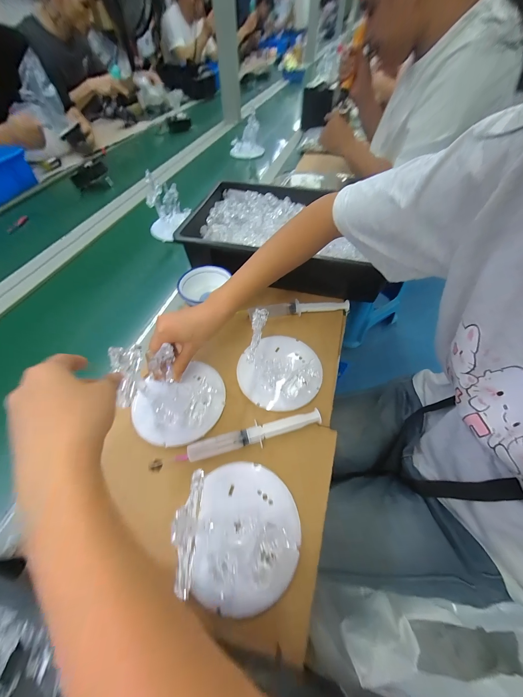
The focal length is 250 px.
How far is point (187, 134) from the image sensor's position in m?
1.42

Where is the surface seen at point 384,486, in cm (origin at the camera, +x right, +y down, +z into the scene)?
(20.4, 22.9, 41.4)

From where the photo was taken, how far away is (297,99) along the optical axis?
1.80 m

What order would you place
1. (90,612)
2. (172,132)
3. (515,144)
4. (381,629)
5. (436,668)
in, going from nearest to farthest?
(90,612)
(515,144)
(381,629)
(436,668)
(172,132)

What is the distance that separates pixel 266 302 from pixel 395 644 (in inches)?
25.07

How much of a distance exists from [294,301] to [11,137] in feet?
3.92

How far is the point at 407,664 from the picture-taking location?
407mm

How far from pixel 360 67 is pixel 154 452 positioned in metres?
1.13

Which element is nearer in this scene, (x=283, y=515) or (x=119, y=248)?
(x=283, y=515)

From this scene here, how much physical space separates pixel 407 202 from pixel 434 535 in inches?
16.82

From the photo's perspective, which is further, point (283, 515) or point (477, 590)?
point (477, 590)

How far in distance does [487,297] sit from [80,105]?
2061mm

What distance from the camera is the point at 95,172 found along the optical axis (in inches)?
32.38

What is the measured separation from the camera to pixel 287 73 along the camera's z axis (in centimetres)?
168.3

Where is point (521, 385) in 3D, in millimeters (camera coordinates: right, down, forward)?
(253, 36, 242)

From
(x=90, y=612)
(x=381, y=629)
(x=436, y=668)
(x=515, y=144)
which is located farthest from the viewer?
(x=436, y=668)

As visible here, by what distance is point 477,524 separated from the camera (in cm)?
32.8

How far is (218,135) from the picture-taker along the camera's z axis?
44.52 inches

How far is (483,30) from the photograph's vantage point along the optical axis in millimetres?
482

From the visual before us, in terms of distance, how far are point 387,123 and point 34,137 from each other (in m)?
1.17

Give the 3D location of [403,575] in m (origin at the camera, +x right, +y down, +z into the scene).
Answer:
(0.190, 0.305, 0.335)

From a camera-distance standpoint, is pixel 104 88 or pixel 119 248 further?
pixel 104 88

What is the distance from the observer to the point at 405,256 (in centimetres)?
32.4
